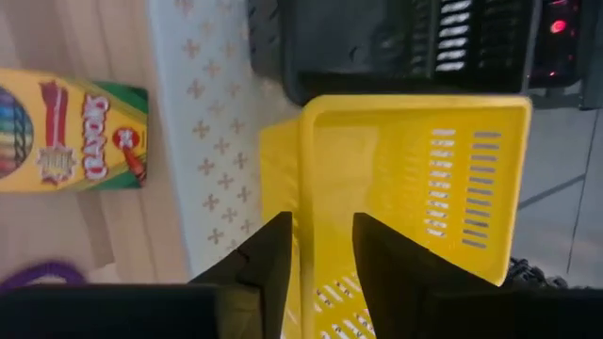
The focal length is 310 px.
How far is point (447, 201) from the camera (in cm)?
19.3
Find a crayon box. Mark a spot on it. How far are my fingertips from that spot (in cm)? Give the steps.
Where the fingertips would meet: pixel (328, 223), depth ≈ 10.9 cm
Crayon box: pixel (71, 133), depth ≈ 18.6 cm
Ahead = object depth - fingertip depth = 18.6 - 10.9 = 7.7 cm
Right of the fingertips ≈ -15.1 cm
Down from the fingertips ≈ -4.2 cm
Distance = √(ahead² + right² + down²) = √(7.7² + (-15.1)² + (-4.2)²) = 17.5 cm
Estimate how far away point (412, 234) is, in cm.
21.0
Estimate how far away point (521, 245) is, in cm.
276.7
